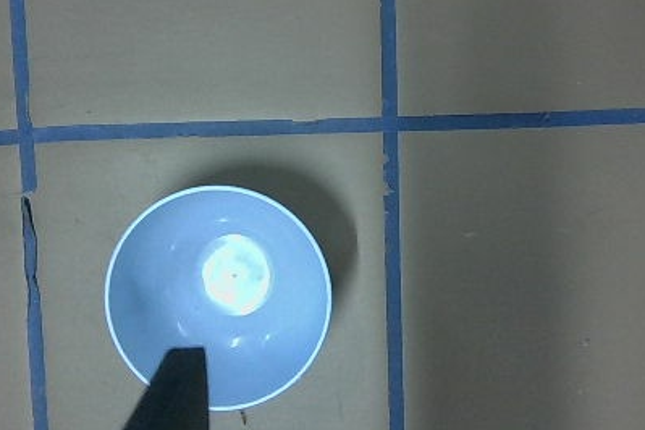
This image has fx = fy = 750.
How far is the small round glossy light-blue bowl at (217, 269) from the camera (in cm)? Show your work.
Real size ≈ 13.7 cm
Edge pixels: (113, 252), (323, 336)
Apparent size = √((323 − 113)² + (336 − 252)²) = 226 px
Distance = focal length × real size / apparent size = 750 × 13.7 / 226 = 45.5 cm
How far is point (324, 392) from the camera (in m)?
0.51
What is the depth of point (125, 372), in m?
0.51
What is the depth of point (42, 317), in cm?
50.7
